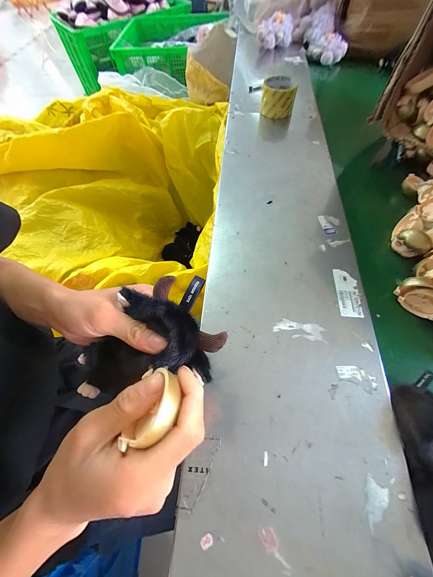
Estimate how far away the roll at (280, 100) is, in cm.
55.6
